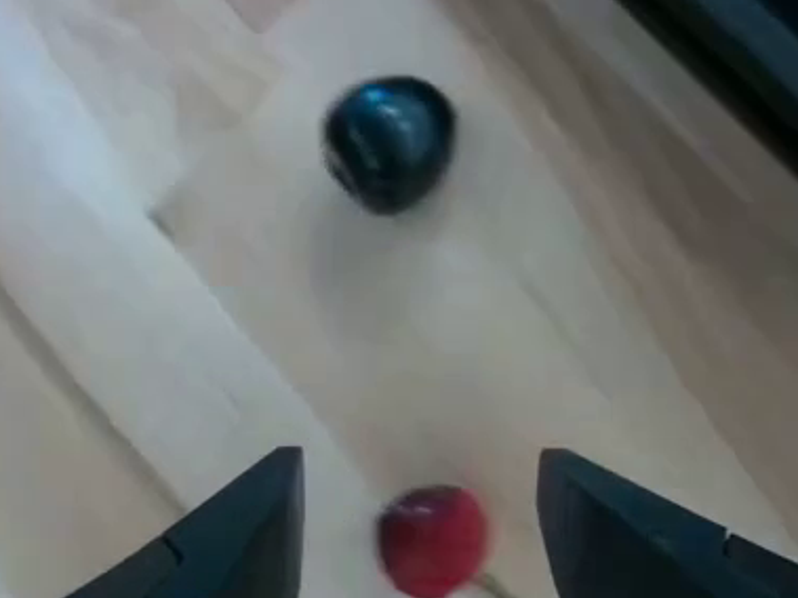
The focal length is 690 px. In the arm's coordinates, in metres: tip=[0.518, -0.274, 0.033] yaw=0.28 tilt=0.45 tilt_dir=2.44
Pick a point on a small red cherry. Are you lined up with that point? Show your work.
Small red cherry: pixel (432, 542)
Where the gripper would land: (463, 458)
Offset right in the image: about -0.004 m
Offset up in the image: about -0.014 m
Image right, in the arm's axes = (cos(yaw), sin(yaw)) = (cos(0.28), sin(0.28)) = (0.961, 0.276)
Image up, in the arm's axes = (-sin(yaw), cos(yaw)) = (-0.276, 0.961)
Move = offset right * image right + offset up * image up = -0.004 * (0.961, 0.276) + (-0.014) * (-0.276, 0.961) = (0.000, -0.015) m
Target = tip + move = (0.518, -0.274) + (0.000, -0.015) = (0.518, -0.289) m
Distance to move = sqrt(0.000^2 + (-0.015)^2) = 0.015 m
Lined up (within 0.02 m)? 0.015 < 0.02, so yes
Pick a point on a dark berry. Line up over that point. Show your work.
Dark berry: pixel (388, 140)
Where the gripper would land: (463, 458)
Offset right in the image: about -0.011 m
Offset up in the image: about 0.057 m
Image right, in the arm's axes = (cos(yaw), sin(yaw)) = (cos(0.28), sin(0.28)) = (0.961, 0.276)
Image up, in the arm's axes = (-sin(yaw), cos(yaw)) = (-0.276, 0.961)
Move = offset right * image right + offset up * image up = -0.011 * (0.961, 0.276) + 0.057 * (-0.276, 0.961) = (-0.026, 0.052) m
Target = tip + move = (0.518, -0.274) + (-0.026, 0.052) = (0.492, -0.222) m
Distance to move = sqrt((-0.026)^2 + 0.052^2) = 0.058 m
Lined up to begin with (within 0.02 m)? 0.058 >= 0.02, so no
